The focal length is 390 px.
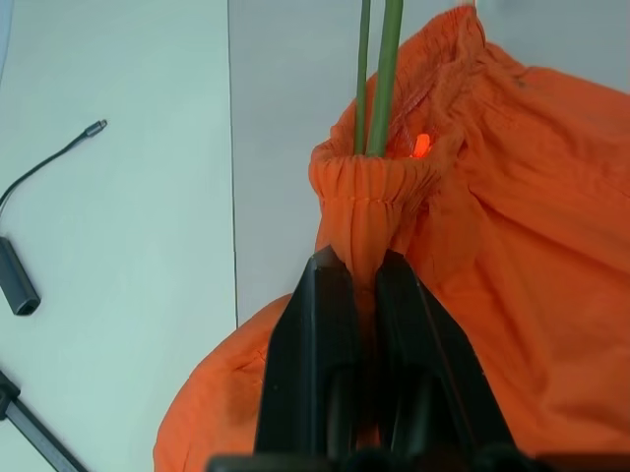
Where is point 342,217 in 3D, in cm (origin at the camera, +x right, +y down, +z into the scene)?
(0.6, -0.4, 7.7)

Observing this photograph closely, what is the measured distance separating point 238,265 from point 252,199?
58 millimetres

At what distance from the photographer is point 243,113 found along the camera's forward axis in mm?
362

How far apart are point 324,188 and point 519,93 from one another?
19.0 centimetres

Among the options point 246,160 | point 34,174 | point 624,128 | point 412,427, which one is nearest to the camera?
point 412,427

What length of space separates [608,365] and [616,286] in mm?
39

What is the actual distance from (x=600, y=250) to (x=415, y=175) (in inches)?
6.71

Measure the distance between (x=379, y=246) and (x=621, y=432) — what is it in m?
0.181

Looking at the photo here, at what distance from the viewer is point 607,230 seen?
0.638 feet

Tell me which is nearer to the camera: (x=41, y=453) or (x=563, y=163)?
(x=563, y=163)

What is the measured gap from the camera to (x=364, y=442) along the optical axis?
73 mm

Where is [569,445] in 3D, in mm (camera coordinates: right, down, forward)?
(117, 95, 175)

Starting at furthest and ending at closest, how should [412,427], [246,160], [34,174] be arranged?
[34,174], [246,160], [412,427]

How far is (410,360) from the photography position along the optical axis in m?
0.061

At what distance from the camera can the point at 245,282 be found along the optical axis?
0.313 m

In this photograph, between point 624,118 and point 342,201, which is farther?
point 624,118

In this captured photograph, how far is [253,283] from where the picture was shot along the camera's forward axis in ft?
1.015

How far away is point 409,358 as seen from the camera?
6.2 centimetres

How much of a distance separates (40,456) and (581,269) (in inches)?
17.93

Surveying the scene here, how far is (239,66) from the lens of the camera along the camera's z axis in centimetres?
38.0

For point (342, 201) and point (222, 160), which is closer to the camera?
point (342, 201)

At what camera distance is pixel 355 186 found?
76 mm

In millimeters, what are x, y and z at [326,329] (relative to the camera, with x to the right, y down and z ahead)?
(2, 15, 65)
